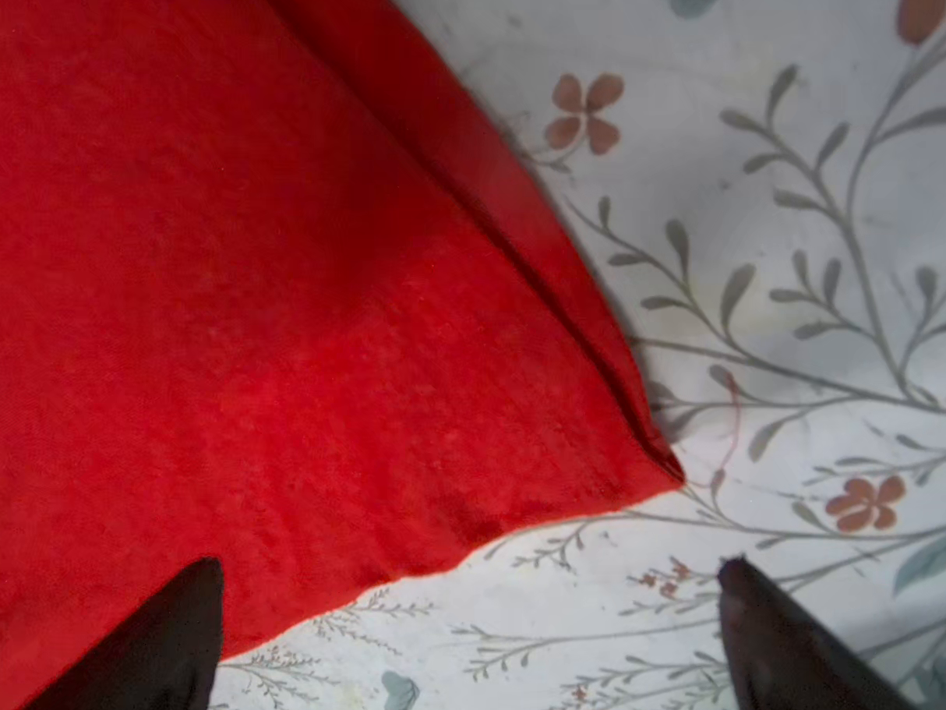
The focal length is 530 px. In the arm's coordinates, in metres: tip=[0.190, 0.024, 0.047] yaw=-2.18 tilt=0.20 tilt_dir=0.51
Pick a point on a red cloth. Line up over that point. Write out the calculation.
Red cloth: pixel (174, 294)
Going straight down, the gripper lands at: (495, 455)
Error right in the image ≈ -0.079 m
Error up in the image ≈ 0.034 m
Image right, in the arm's axes = (cos(yaw), sin(yaw)) = (cos(-2.18), sin(-2.18)) = (-0.572, -0.820)
Image up, in the arm's axes = (-sin(yaw), cos(yaw)) = (0.820, -0.572)
Move = error right × image right + error up × image up = -0.079 × (-0.572, -0.820) + 0.034 × (0.820, -0.572) = (0.073, 0.045) m
New position = tip + move = (0.190, 0.024) + (0.073, 0.045) = (0.263, 0.069) m
Distance to move = √(0.073² + 0.045²) = 0.086 m
Lined up to begin with (within 0.02 m)? 0.086 ≥ 0.02, so no
